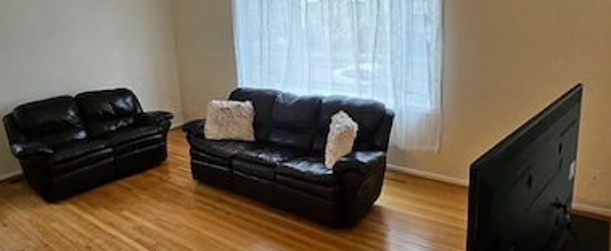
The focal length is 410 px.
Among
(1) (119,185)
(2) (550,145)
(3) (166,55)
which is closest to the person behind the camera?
(2) (550,145)

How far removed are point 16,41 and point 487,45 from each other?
185 inches

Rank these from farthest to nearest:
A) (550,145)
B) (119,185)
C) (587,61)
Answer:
(119,185), (587,61), (550,145)

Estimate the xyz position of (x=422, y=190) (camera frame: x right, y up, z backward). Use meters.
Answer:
(1.03, -0.57, -3.79)

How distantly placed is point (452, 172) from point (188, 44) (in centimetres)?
379

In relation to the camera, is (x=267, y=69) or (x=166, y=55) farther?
(x=166, y=55)

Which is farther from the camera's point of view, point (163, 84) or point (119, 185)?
point (163, 84)

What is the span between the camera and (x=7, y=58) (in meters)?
4.19

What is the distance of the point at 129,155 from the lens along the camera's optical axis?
13.9ft

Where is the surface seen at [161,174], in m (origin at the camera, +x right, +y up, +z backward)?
(-1.55, -0.52, -4.35)

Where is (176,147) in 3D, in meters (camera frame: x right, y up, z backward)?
(-1.67, -0.27, -5.21)

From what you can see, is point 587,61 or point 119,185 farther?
point 119,185

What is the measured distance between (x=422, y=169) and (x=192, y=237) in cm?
223

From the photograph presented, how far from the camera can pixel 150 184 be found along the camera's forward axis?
4114 millimetres

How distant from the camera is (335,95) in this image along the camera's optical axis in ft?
12.8

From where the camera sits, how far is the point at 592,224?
2039mm

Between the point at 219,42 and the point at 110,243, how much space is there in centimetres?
296

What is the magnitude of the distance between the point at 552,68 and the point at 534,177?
8.55 ft

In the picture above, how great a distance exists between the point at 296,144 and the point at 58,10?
3.22m

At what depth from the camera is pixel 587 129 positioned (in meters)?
3.20

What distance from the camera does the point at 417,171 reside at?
4.10 m

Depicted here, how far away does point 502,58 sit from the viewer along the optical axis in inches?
133

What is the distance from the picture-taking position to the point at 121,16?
5.11 meters
